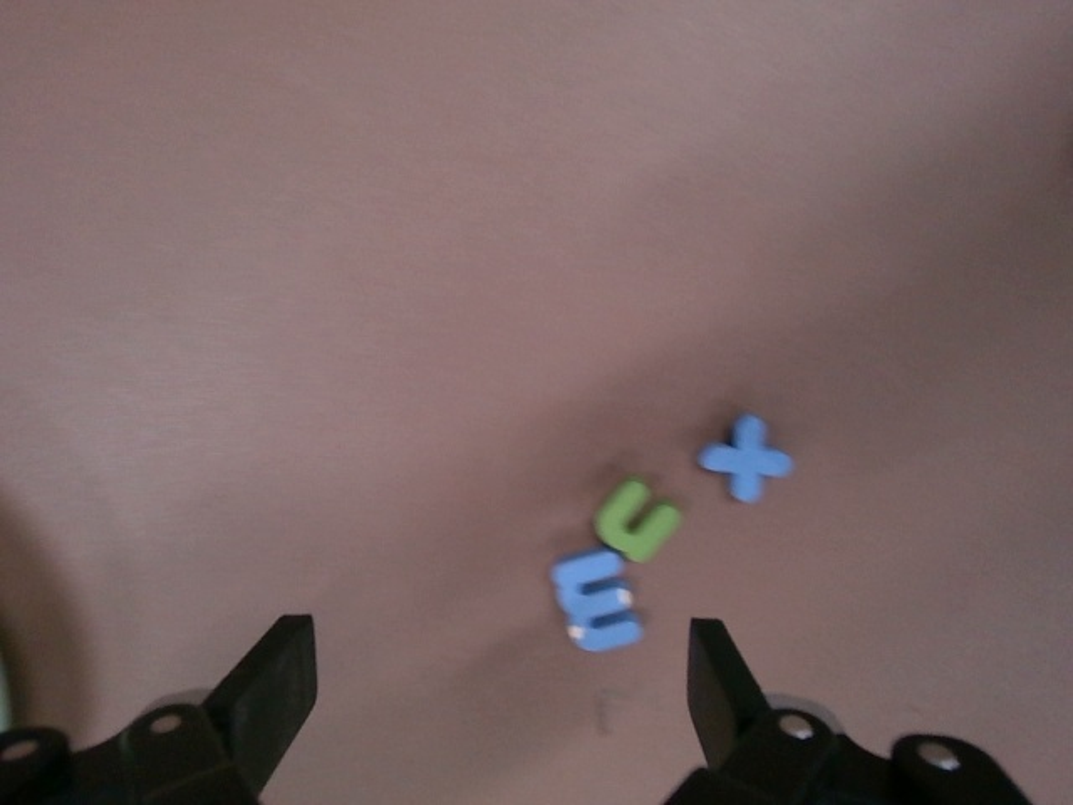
Point to a small green letter. If it isn't there, say N/A. 639,520
Where in the image do you see the table, and how far from the camera (in mm)? If it isn't there, say N/A. 334,252, 215 mm
